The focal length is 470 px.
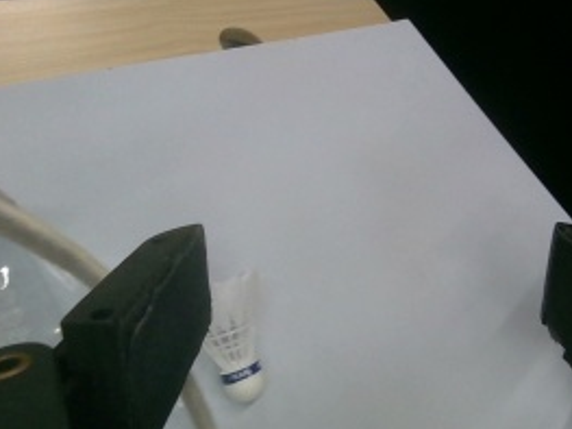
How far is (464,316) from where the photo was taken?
16.00 inches

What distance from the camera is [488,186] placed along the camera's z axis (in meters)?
0.511

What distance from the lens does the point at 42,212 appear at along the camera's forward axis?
1.032 feet

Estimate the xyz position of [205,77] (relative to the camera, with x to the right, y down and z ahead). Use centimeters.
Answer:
(-7.0, -12.1, 42.6)

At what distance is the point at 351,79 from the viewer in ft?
1.662

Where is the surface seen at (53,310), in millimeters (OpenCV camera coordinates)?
(-136, 57, 288)

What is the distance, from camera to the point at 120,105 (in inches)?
14.87

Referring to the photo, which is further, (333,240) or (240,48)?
(240,48)

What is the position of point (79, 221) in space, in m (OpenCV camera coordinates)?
(-0.135, 0.004, 0.321)

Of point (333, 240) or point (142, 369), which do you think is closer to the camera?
point (142, 369)

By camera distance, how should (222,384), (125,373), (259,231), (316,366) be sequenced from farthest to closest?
(259,231)
(316,366)
(222,384)
(125,373)

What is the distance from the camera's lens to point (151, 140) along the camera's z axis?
1.222 ft

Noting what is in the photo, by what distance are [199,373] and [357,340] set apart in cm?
12.2

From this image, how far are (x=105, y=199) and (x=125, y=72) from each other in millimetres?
120

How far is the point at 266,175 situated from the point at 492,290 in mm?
242

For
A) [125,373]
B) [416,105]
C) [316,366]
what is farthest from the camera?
[416,105]

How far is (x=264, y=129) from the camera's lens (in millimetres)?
423

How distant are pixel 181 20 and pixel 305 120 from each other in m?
0.163

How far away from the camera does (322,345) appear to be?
342 millimetres

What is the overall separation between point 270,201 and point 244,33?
0.219 meters

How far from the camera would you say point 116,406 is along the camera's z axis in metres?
0.067

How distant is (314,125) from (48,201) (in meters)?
0.236
